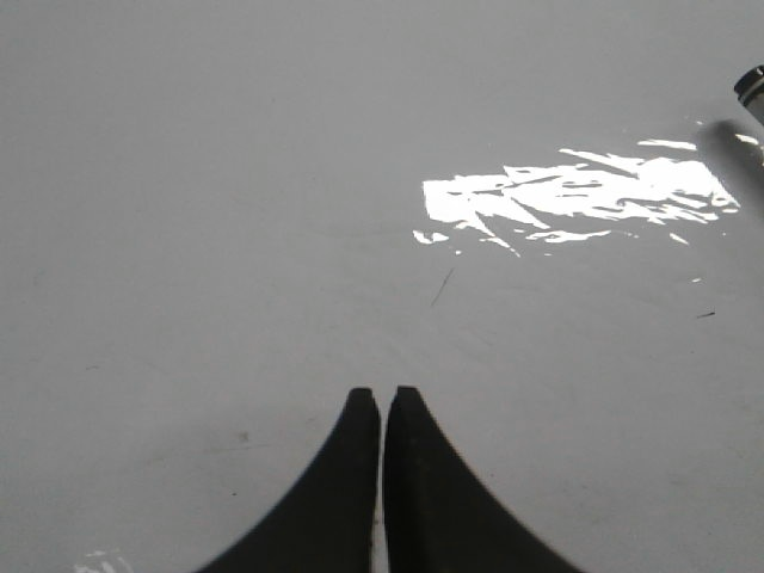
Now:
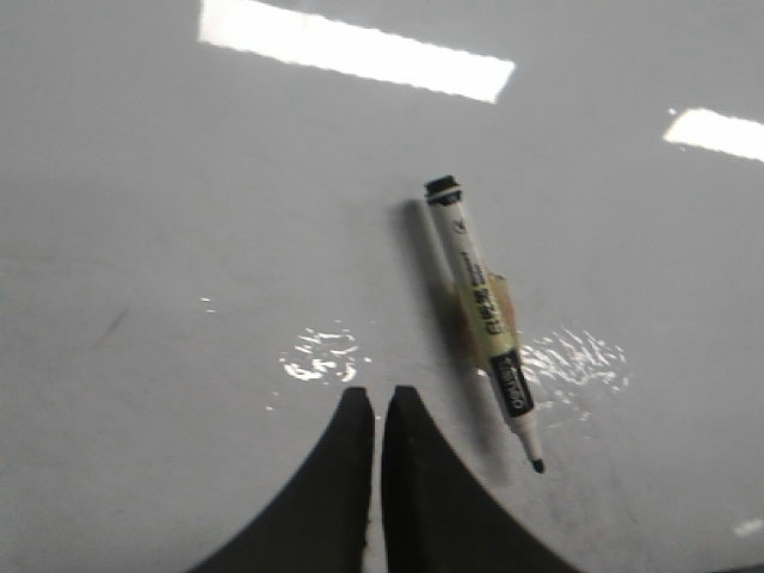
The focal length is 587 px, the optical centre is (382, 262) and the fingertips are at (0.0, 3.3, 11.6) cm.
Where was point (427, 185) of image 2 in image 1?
[735, 87]
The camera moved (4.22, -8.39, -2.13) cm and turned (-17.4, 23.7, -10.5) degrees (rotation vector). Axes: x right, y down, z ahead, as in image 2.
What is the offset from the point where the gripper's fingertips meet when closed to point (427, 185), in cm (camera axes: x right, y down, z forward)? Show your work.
Match in image 1: (735, 87)
Lens distortion: small
Without the rotation = (735, 87) rotated by (17.4, -23.7, 10.5) degrees = (519, -39)
Shift in y = -39 − 185 = -224 px
Pixels from centre = -39 − 262 = -301 px
Depth = (focal length × move down − pixels from centre × move ahead) ÷ shift = (587 × (-8.39) − (-301) × (-2.13)) ÷ (-224) = (-4924.93 − 641.13) ÷ (-224) = -5566.06 ÷ (-224) = 24.8 cm
Right of the camera = (x − centre x) × depth ÷ focal length = (427 − 382) × 24.8 ÷ 587 = 1.9 cm
Down from the camera = (y − centre y) × depth ÷ focal length = (185 − 262) × 24.8 ÷ 587 = -3.3 cm
Offset = (right, down, depth) − fingertips = (1.9, -3.3, 24.8) − (0.0, 3.3, 11.6) = (1.9, -6.6, 13.2) cm
Would the fingertips close on that exact spot? no
